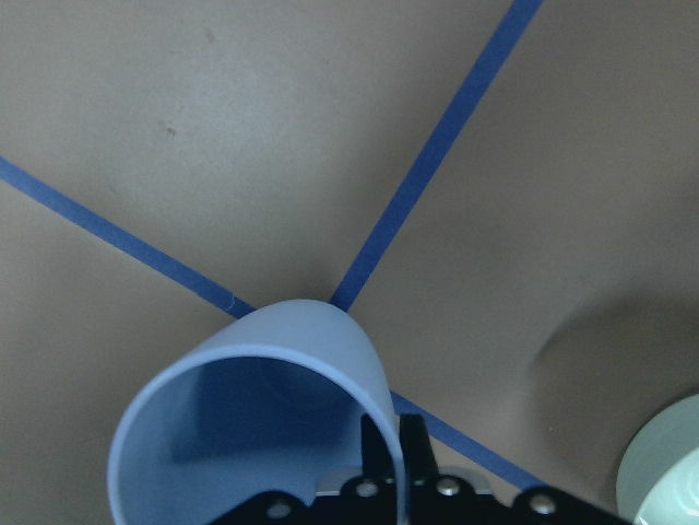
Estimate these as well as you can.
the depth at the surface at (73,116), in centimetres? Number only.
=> 23.1
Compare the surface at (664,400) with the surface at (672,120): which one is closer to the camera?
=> surface at (672,120)
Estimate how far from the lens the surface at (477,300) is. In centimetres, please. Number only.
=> 23.8
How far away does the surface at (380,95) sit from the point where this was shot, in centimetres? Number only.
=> 21.7
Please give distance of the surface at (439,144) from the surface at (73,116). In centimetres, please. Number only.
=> 16.5
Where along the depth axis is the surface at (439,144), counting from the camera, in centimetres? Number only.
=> 22.0
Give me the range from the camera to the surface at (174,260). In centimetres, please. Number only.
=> 24.7
